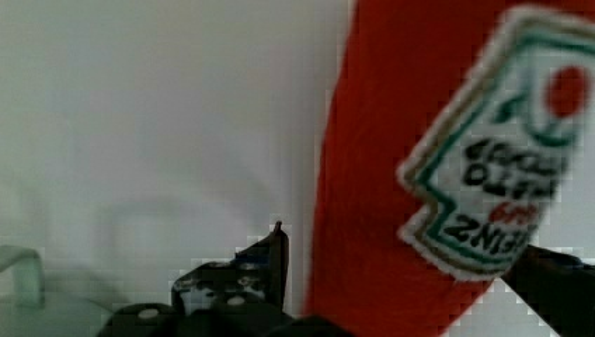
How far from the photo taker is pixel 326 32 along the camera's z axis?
18.3 centimetres

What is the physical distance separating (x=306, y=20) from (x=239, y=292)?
120 mm

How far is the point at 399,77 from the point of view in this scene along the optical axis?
0.132m

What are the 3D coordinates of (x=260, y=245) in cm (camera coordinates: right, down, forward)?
(-1.4, 2.6, 14.1)

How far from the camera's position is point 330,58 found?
0.603 ft

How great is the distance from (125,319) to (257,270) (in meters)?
0.037

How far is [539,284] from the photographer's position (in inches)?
5.46

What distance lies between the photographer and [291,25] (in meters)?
0.182

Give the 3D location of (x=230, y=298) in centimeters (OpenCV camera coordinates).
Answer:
(-1.7, 3.2, 10.3)

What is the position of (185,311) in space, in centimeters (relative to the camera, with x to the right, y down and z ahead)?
(-2.8, 3.5, 10.5)

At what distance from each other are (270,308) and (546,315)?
91 mm

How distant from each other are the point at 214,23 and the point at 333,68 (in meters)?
0.053

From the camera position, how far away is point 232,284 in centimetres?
11.3

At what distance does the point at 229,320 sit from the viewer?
9.5 cm

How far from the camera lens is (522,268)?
0.491ft

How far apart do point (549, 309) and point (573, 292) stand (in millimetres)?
15

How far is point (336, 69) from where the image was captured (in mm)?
185
